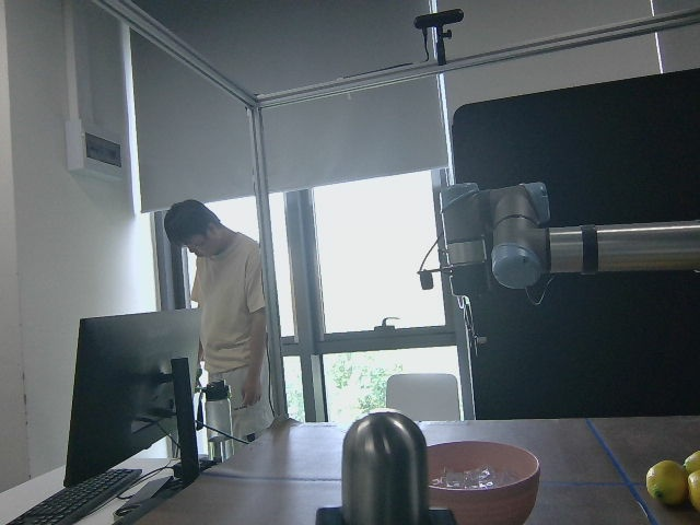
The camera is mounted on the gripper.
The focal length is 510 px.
Seen from the camera, pixel (306, 291) lies further off than pixel (553, 45) by about 1.70 m.
The distance from pixel (553, 45) to pixel (306, 291) is 1.96 m.
The depth of pixel (173, 386) is 1.29 m.
